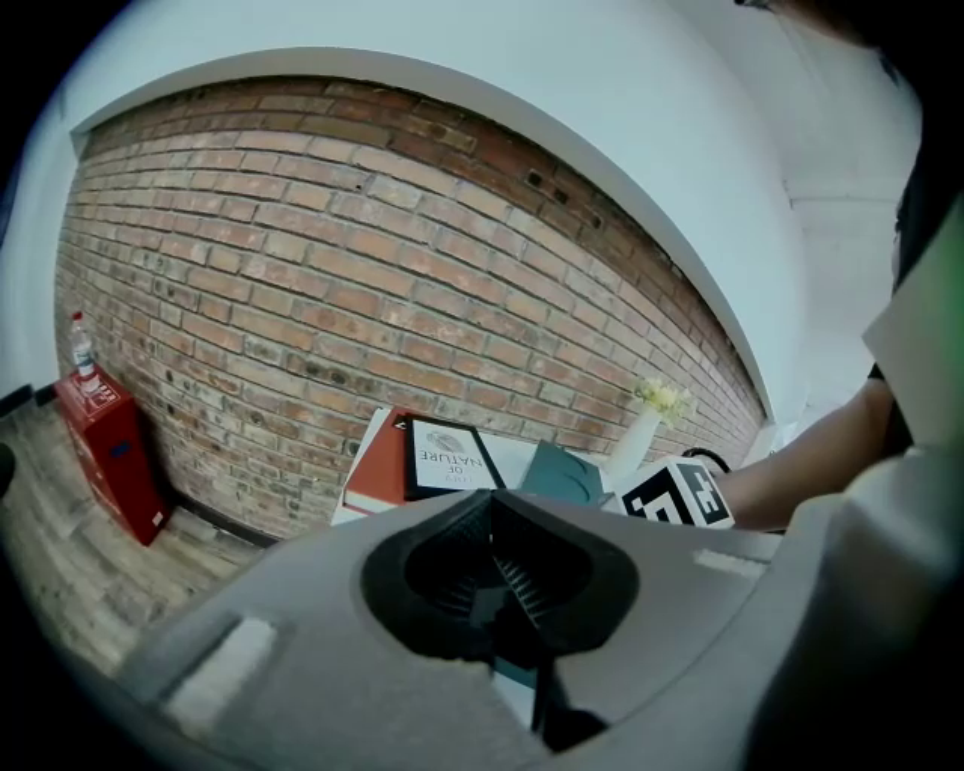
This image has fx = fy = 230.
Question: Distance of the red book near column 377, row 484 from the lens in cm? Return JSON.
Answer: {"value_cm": 25.5}

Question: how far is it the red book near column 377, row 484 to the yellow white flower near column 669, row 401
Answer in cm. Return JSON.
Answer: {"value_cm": 70.3}

